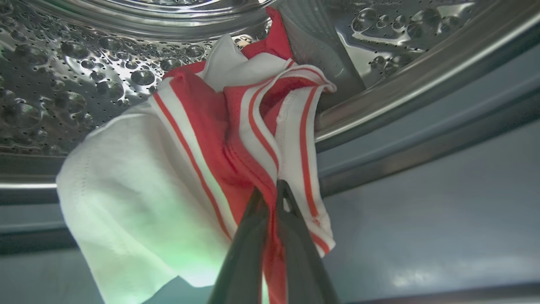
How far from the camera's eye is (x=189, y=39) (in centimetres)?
28.1

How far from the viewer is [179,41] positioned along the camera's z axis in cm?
27.7

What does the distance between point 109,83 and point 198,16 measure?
0.151m

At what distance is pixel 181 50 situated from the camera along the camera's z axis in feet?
0.893

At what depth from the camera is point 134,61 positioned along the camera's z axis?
24.7 centimetres

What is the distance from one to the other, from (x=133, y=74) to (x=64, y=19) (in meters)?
0.108

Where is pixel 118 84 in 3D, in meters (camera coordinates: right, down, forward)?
(-0.173, -0.089, 0.229)

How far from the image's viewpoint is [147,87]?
0.785 ft

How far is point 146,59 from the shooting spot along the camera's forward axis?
0.826ft

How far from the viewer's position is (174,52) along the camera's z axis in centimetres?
26.8

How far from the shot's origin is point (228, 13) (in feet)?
0.930

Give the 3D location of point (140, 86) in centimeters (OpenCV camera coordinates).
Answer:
(-15.2, -8.9, 23.7)

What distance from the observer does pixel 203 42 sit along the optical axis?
0.282 metres

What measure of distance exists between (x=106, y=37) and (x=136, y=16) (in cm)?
5.0

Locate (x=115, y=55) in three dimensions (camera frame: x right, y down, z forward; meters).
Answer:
(-0.186, -0.130, 0.241)
